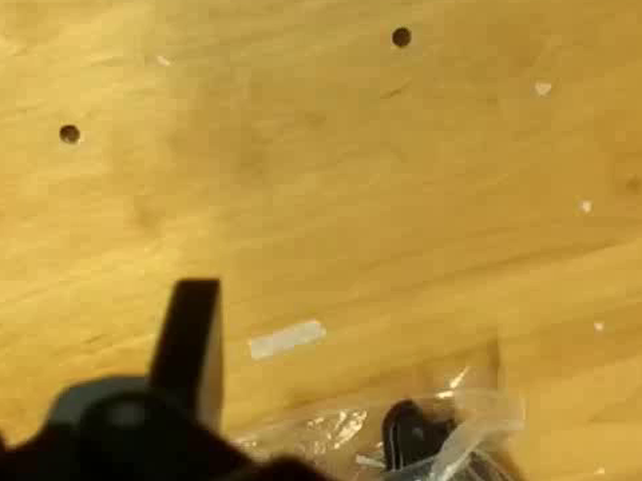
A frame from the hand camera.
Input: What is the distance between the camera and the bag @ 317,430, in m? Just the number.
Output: 0.553
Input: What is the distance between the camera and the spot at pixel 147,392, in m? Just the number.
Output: 0.119
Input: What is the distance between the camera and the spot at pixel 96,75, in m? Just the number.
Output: 0.449
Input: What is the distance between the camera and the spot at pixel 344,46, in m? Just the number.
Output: 0.458
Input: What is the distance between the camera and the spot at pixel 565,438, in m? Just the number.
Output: 0.584
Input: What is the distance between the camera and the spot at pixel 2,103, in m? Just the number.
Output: 0.449
